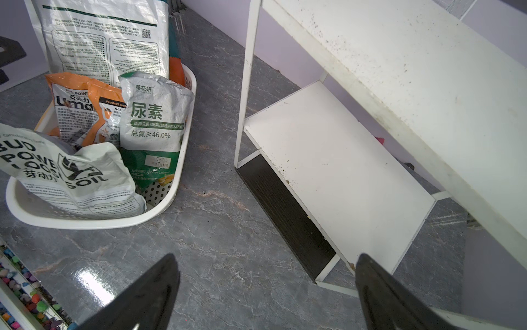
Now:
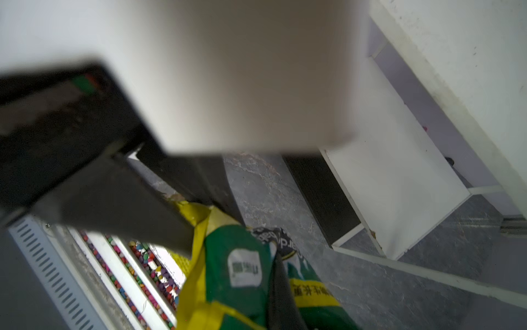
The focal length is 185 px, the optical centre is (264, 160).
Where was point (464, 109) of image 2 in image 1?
[411, 131]
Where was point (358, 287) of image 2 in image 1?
[353, 324]
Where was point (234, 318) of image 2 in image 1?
moved
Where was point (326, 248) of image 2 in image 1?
[310, 285]
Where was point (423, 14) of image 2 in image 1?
[350, 38]
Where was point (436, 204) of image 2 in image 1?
[409, 218]
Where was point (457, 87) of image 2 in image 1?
[398, 107]
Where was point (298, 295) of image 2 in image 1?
moved
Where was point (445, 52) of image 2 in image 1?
[379, 73]
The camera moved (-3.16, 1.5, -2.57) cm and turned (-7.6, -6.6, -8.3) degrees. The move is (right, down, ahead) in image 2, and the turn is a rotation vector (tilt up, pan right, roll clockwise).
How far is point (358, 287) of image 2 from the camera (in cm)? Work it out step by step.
In image 1: (353, 324)
Lens distortion: small, but non-square pixels can throw off triangulation
Estimated depth ≈ 41.1 cm
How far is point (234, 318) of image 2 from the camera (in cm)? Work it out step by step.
In image 1: it moved, so can't triangulate
Estimated depth ≈ 6.3 cm
